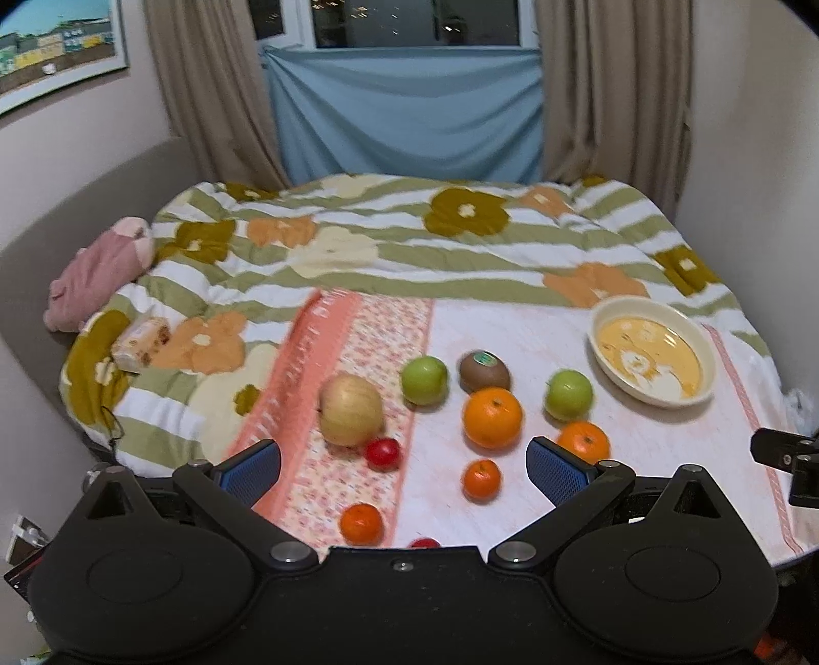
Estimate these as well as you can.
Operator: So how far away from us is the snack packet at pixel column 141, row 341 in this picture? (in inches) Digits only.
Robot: 28.0
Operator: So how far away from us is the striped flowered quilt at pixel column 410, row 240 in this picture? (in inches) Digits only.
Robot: 40.7
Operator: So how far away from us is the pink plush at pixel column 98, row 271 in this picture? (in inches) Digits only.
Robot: 30.6
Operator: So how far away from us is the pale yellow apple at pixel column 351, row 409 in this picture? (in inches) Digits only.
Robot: 13.8
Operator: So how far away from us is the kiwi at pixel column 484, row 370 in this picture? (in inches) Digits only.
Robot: 16.0
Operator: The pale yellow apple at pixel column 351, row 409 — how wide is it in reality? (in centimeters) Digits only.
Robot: 6.6
